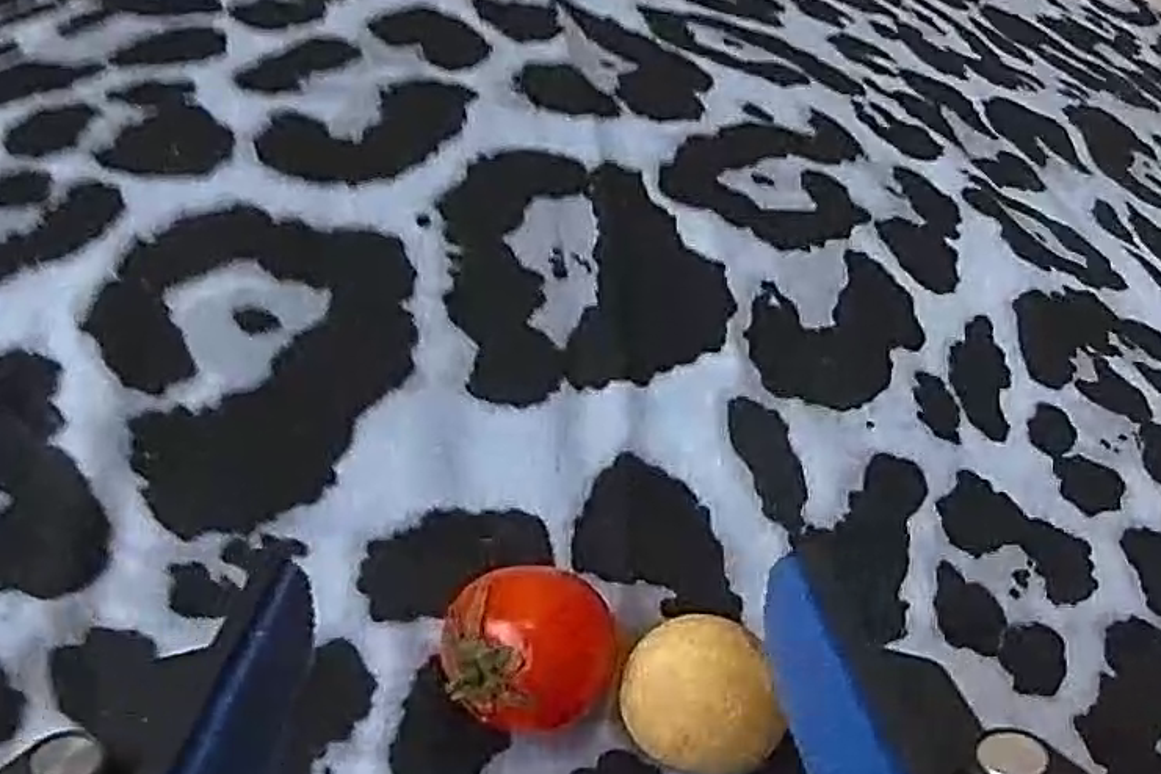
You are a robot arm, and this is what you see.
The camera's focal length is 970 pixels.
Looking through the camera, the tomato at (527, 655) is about 5.4 in away.
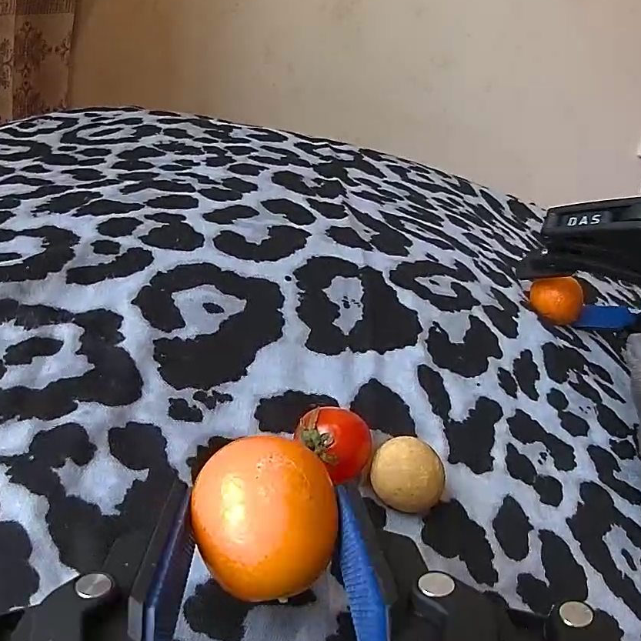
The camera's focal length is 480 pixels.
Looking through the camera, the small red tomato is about 6.1 in away.
